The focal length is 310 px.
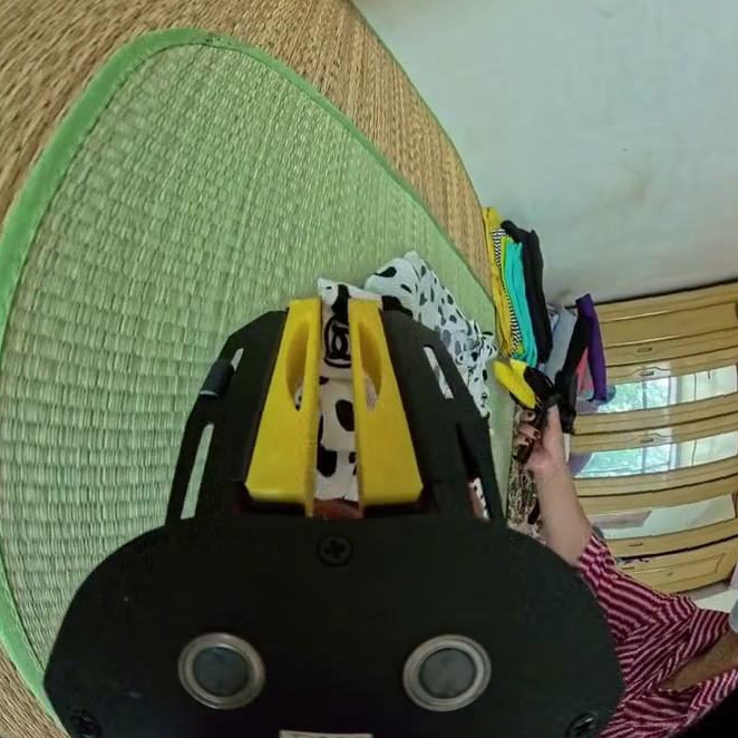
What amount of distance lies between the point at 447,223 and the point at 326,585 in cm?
53.5

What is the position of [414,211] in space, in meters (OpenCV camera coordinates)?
(0.059, -0.189, 0.348)

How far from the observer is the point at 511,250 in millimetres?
756

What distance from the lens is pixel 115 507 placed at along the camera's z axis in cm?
10.4

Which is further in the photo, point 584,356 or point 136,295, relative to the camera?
point 584,356

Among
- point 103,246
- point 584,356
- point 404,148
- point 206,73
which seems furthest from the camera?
point 584,356

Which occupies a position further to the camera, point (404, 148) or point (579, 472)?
point (579, 472)

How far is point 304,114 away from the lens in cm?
19.1

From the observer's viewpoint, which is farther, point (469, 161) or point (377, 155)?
point (469, 161)

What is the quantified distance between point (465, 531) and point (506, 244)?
0.863 m

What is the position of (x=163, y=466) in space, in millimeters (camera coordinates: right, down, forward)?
(-94, 50, 125)

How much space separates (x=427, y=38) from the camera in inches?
11.73

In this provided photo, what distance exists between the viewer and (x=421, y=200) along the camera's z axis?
14.65 inches

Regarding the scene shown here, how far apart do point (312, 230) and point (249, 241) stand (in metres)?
0.060

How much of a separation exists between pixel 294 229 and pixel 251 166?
0.169 feet

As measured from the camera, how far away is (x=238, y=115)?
0.466 ft

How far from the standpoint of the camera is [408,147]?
0.357 meters

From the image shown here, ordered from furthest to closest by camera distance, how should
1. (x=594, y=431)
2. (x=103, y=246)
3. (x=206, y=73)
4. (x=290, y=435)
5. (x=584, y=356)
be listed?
(x=594, y=431)
(x=584, y=356)
(x=206, y=73)
(x=103, y=246)
(x=290, y=435)

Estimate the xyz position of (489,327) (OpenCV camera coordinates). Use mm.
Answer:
(295, -94, 729)

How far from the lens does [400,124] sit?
343mm

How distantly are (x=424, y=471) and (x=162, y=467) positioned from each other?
0.123 metres

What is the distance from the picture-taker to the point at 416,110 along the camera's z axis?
396mm

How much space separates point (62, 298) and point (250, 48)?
8.64 inches
